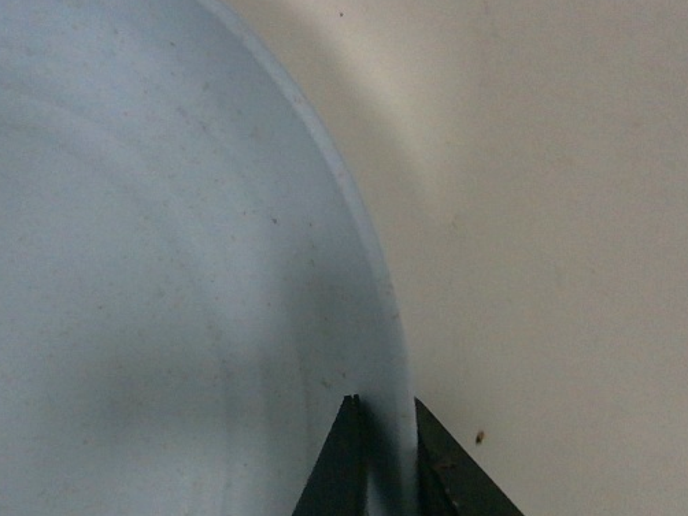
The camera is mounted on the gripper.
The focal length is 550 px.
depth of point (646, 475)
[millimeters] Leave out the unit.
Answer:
116
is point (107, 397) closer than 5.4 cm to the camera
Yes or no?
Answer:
no
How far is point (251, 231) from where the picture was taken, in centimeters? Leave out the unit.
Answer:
10.6
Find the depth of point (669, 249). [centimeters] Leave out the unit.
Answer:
12.2
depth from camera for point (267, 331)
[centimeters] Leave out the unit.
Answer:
10.6
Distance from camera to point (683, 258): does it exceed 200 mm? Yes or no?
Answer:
no
